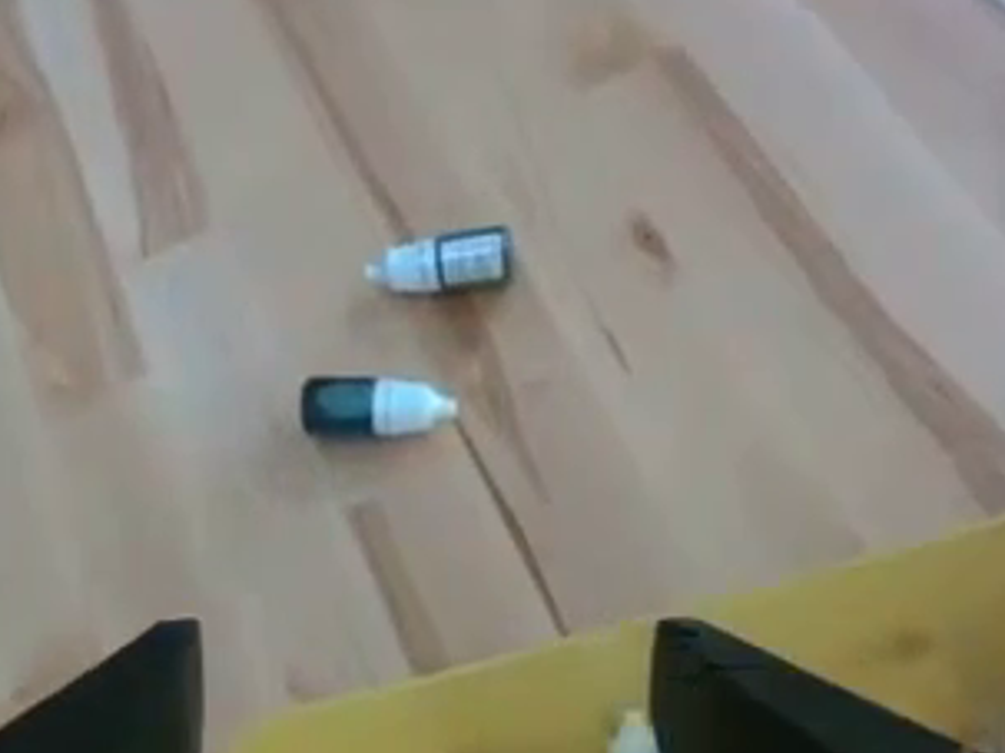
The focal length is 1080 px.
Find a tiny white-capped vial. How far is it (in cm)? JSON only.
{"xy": [456, 263], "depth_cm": 35.0}
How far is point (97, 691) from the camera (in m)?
0.09
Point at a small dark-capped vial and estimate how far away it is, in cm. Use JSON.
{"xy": [359, 406], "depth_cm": 33.8}
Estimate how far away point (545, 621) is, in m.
0.31
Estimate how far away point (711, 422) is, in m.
0.33
